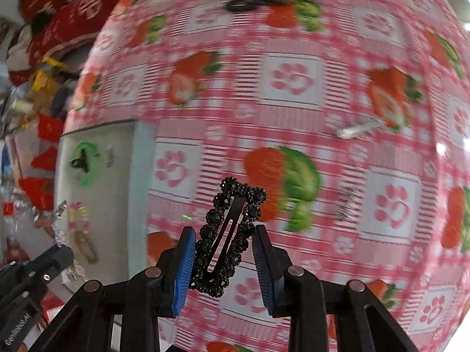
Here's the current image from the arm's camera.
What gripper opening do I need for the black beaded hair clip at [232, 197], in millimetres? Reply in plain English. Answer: The width across the black beaded hair clip at [232, 197] works out to 31 millimetres.
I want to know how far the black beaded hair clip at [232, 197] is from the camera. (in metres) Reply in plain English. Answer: The black beaded hair clip at [232, 197] is at a depth of 0.127 metres.
